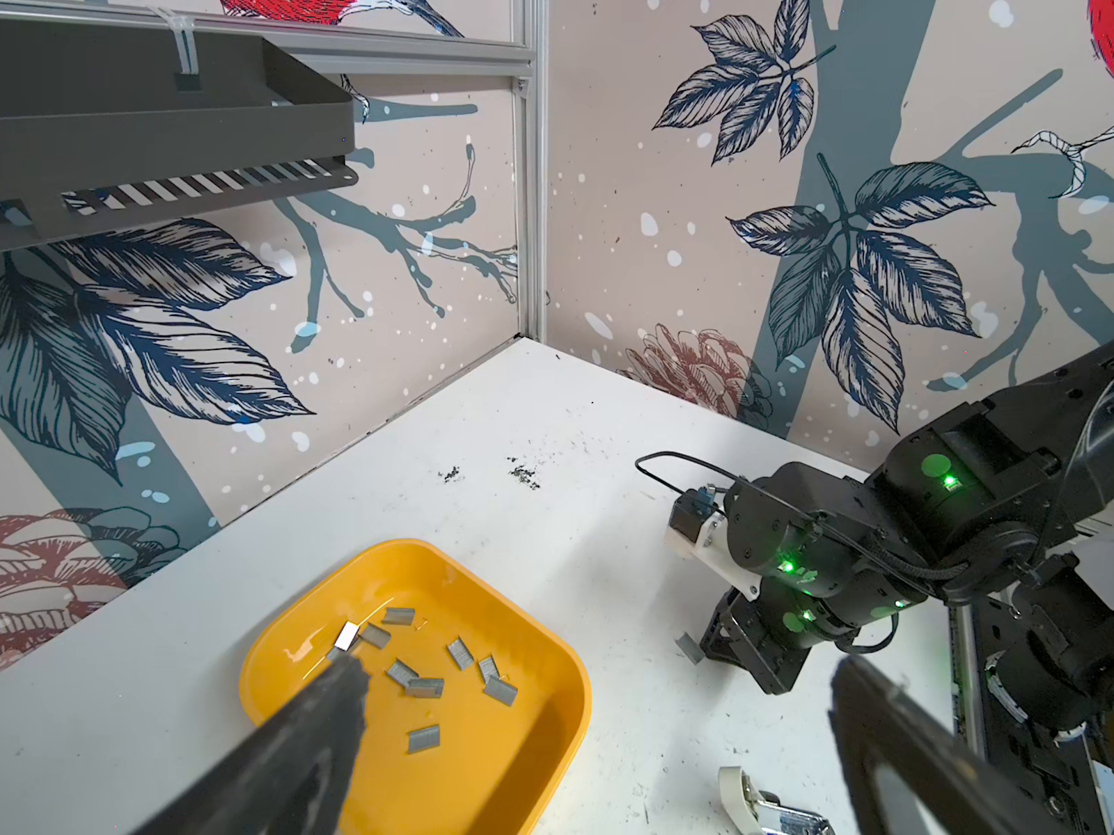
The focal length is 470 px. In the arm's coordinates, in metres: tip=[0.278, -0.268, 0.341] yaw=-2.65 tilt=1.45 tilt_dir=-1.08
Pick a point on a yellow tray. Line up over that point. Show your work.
Yellow tray: pixel (481, 784)
Spot straight below the gripper: below the picture
Offset right in the picture: about -0.067 m
Offset up in the picture: about 0.097 m
Picture right, in the arm's axes = (cos(yaw), sin(yaw)) = (cos(-2.65), sin(-2.65)) = (-0.882, -0.472)
Picture up, in the arm's axes = (-sin(yaw), cos(yaw)) = (0.472, -0.882)
Move = offset right * picture right + offset up * picture up = -0.067 * (-0.882, -0.472) + 0.097 * (0.472, -0.882) = (0.105, -0.054) m
New position = tip + move = (0.278, -0.268) + (0.105, -0.054) = (0.383, -0.322) m
Distance to move = sqrt(0.105^2 + (-0.054)^2) = 0.118 m
Already lined up (within 0.02 m)? 0.118 >= 0.02, so no
